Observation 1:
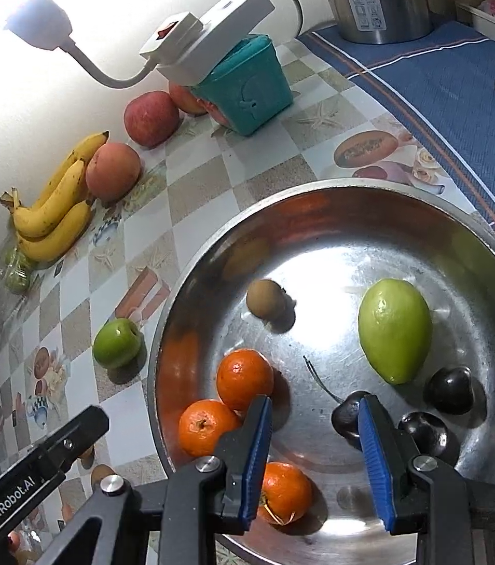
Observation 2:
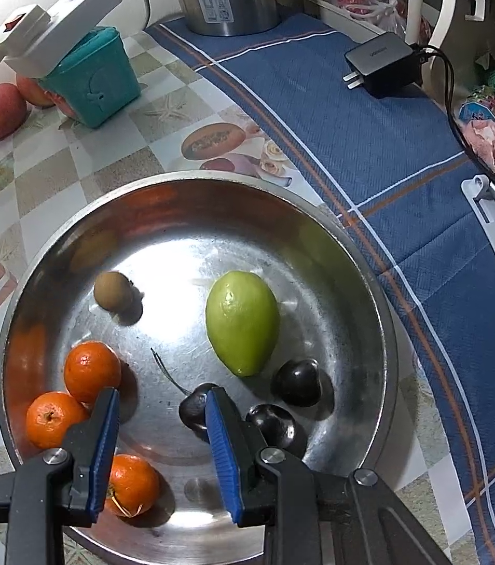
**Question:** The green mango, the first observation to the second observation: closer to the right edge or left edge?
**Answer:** left edge

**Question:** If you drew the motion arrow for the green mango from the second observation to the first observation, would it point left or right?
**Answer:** right

